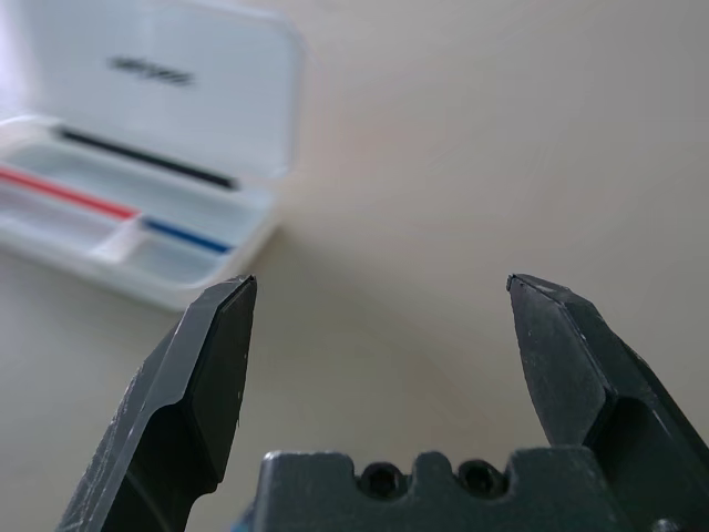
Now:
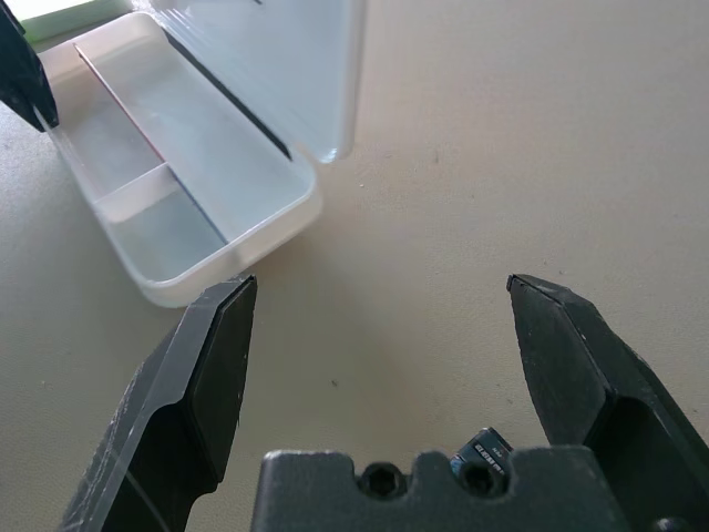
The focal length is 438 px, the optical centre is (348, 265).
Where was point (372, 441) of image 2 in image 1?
hidden
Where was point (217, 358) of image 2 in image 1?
on the gripper
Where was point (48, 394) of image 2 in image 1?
out of view
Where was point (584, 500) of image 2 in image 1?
on the gripper
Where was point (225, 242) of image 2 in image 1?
moved
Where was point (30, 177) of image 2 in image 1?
out of view
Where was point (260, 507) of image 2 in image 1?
on the gripper
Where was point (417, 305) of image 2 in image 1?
hidden
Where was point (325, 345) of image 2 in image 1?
hidden
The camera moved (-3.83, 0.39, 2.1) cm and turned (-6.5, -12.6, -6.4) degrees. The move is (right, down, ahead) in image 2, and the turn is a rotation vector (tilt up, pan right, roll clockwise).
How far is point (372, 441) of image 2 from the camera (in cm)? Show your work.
Match in image 1: hidden, so can't triangulate
Depth ~ 14.9 cm
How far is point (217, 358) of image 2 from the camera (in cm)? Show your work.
Match in image 1: it moves with the camera, so can't triangulate
Depth ~ 9.1 cm
